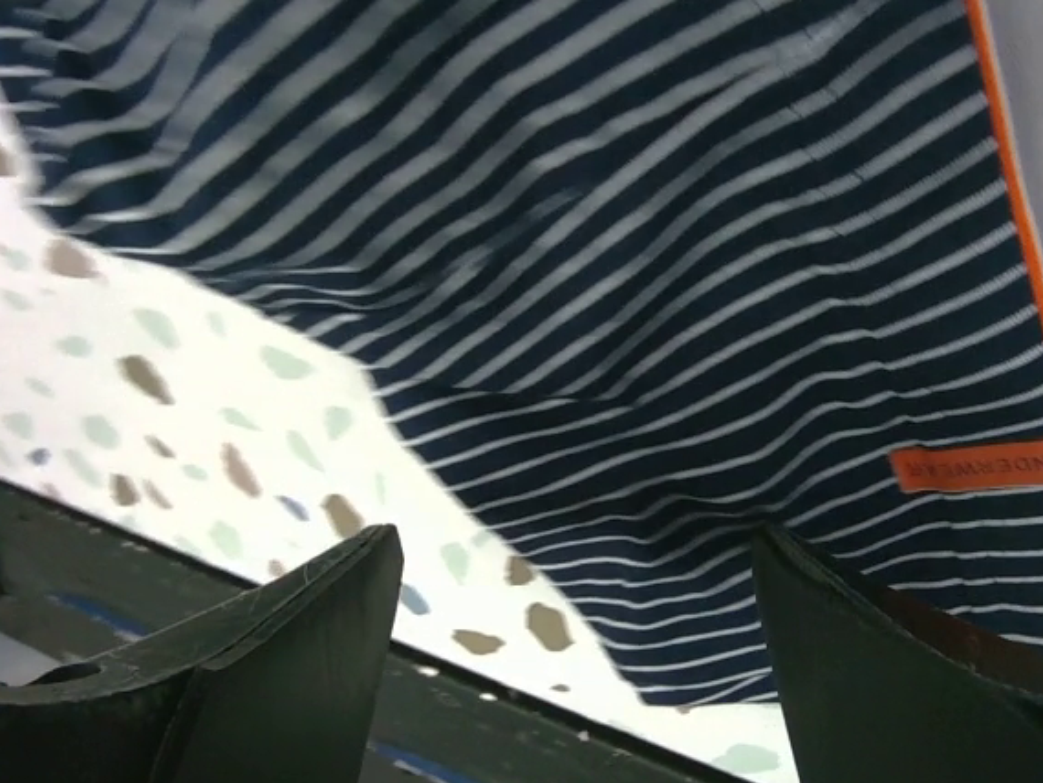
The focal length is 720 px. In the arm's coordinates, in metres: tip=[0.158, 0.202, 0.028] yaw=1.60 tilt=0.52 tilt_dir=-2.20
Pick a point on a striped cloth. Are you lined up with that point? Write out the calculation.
Striped cloth: at (657, 264)
Where the gripper would land: (592, 509)
Error right in the picture ≈ 0.012 m
Error up in the picture ≈ 0.057 m
Picture right, in the arm's axes = (cos(yaw), sin(yaw)) = (cos(1.60), sin(1.60)) = (-0.029, 1.000)
Picture up, in the arm's axes = (-sin(yaw), cos(yaw)) = (-1.000, -0.029)
Move = error right × picture right + error up × picture up = 0.012 × (-0.029, 1.000) + 0.057 × (-1.000, -0.029) = (-0.057, 0.010) m
New position = tip + move = (0.158, 0.202) + (-0.057, 0.010) = (0.101, 0.212) m
Length of the move = √((-0.057)² + 0.010²) = 0.058 m
Lined up (within 0.02 m)? 0.058 ≥ 0.02, so no
